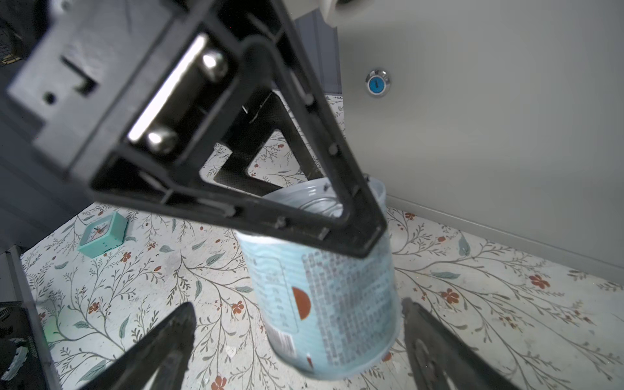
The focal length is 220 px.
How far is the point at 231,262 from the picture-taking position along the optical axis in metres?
0.328

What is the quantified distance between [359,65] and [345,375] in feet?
0.781

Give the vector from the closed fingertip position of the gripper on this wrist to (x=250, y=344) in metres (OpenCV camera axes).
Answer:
(-0.055, 0.115, 0.155)

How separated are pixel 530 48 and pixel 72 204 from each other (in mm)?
816

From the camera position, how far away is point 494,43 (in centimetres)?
16.0

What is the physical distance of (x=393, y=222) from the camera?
0.314 meters

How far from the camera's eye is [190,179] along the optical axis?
0.059 m

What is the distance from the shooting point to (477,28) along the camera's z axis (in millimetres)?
160

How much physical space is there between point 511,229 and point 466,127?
0.131m

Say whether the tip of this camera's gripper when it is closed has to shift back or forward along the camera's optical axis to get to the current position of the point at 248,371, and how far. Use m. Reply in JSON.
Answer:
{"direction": "forward", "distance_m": 0.139}

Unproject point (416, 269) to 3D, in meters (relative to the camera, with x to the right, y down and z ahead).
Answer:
(0.141, 0.090, 0.265)

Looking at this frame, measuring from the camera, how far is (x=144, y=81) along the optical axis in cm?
4.6

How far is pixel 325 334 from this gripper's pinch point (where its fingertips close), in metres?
0.017

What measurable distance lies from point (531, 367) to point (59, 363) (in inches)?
20.65

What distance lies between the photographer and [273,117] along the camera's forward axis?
14.4 centimetres

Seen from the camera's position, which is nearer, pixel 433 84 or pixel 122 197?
pixel 122 197

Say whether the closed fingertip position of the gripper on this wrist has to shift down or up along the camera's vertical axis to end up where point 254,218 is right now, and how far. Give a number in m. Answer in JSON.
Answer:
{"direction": "up", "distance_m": 0.043}

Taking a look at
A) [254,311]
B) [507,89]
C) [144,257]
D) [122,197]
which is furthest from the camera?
[144,257]

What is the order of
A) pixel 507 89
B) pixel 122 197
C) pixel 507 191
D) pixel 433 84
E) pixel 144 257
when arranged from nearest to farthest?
pixel 122 197 < pixel 507 89 < pixel 433 84 < pixel 507 191 < pixel 144 257

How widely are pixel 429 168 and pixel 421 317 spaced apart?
0.704ft

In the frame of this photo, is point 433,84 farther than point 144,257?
No

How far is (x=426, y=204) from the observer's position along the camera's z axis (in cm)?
29.1

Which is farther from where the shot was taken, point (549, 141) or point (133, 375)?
point (549, 141)

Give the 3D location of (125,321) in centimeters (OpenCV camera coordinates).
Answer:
(-23.9, 17.0, 30.1)

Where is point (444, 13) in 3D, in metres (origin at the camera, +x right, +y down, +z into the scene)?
(0.109, -0.125, 0.165)

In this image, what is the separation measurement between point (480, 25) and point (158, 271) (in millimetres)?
463

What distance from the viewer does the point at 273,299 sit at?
8.3 cm
